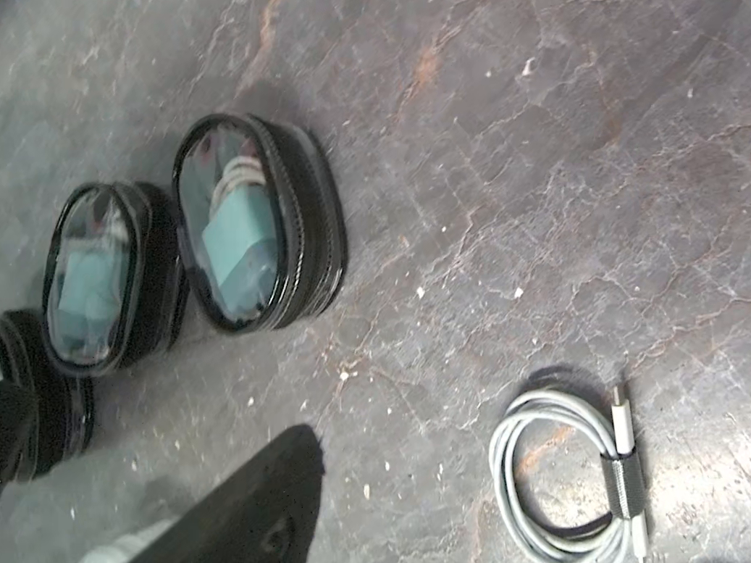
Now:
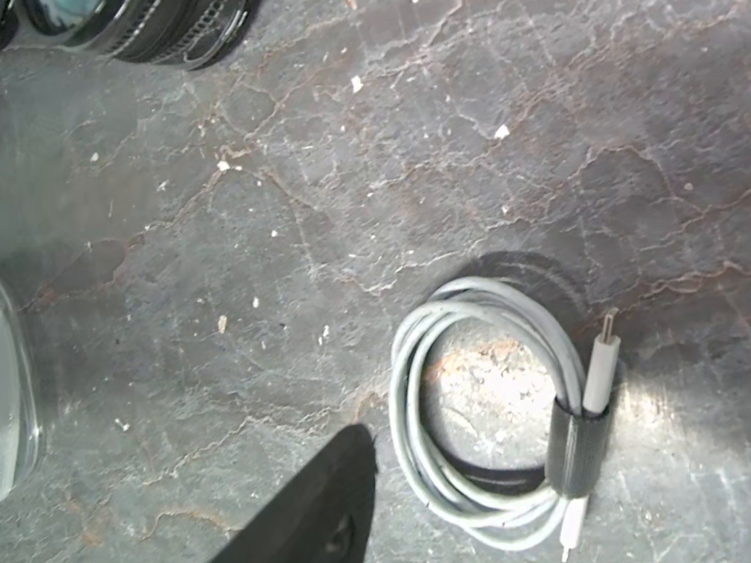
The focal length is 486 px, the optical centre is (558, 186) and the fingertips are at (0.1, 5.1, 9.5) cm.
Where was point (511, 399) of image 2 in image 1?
[576, 469]
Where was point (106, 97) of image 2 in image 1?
[253, 356]
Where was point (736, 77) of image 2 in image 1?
[640, 216]
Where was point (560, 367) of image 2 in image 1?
[597, 432]
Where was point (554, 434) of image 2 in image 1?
[607, 479]
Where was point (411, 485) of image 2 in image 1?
[528, 558]
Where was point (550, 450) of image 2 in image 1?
[608, 491]
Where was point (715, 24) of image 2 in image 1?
[619, 191]
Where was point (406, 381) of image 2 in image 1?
[504, 482]
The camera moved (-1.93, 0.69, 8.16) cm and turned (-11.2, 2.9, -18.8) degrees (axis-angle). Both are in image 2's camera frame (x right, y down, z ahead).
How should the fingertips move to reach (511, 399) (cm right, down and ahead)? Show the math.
In image 1: (576, 469)
Lens distortion: small, but non-square pixels can throw off triangulation
Depth by eye ≈ 14.6 cm
Right of the camera ≈ -1.4 cm
Down from the camera ≈ 6.0 cm
Offset = (right, down, depth) - fingertips = (-1.4, 6.0, 14.6) - (0.1, 5.1, 9.5) = (-1.5, 0.9, 5.1) cm
Would the fingertips close on that exact spot? no
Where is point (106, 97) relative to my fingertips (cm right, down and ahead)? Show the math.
In image 1: (253, 356)
Lens distortion: small
Without the rotation = (253, 356) rotated by (11.2, -2.9, 18.8) degrees = (203, 151)
Shift in x = 203 - 106 = 97 px
Pixels from centre = 203 - 558 = -355 px
Depth = (focal length × move right - pixels from centre × move ahead) / shift = (486 × (-1.93) - (-355) × 8.16) / 97 = (-937.98 - (-2896.8)) / 97 = 1958.82 / 97 = 20.2 cm
Right of the camera ≈ -18.8 cm
Down from the camera ≈ -3.4 cm
Offset = (right, down, depth) - fingertips = (-18.8, -3.4, 20.2) - (0.1, 5.1, 9.5) = (-18.9, -8.5, 10.7) cm
Would the fingertips close on that exact spot? no
